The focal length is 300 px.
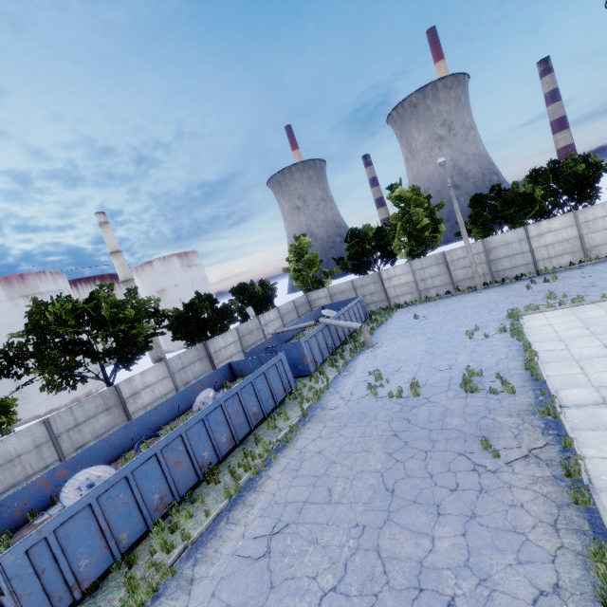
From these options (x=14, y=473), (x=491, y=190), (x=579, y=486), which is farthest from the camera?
(x=491, y=190)

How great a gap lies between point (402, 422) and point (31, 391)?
44281 millimetres

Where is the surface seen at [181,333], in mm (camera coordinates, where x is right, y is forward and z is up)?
(-8972, 22344, -2199)

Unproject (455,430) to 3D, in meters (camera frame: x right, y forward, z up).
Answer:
(4.57, 9.11, -3.80)

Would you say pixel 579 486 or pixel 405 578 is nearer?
pixel 405 578

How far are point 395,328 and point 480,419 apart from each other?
12.9 meters

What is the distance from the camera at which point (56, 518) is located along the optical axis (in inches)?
294

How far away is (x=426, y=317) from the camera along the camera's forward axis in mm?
21859

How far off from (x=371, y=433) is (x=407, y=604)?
5251 mm

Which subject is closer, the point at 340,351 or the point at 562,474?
the point at 562,474

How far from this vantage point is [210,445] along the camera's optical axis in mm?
11453

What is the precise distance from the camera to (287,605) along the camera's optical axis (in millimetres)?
5859

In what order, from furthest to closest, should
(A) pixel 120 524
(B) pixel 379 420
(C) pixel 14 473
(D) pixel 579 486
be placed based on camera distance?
1. (C) pixel 14 473
2. (B) pixel 379 420
3. (A) pixel 120 524
4. (D) pixel 579 486

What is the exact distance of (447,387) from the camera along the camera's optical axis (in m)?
11.6

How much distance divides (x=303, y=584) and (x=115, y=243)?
53.7 meters

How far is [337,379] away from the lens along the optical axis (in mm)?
16172

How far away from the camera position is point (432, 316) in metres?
21.7

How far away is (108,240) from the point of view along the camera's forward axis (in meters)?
47.7

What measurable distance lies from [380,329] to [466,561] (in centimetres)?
1785

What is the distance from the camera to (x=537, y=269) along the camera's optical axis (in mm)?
23156

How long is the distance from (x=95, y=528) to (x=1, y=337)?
131 ft

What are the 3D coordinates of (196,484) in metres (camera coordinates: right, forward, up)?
(-3.80, 10.82, -6.44)
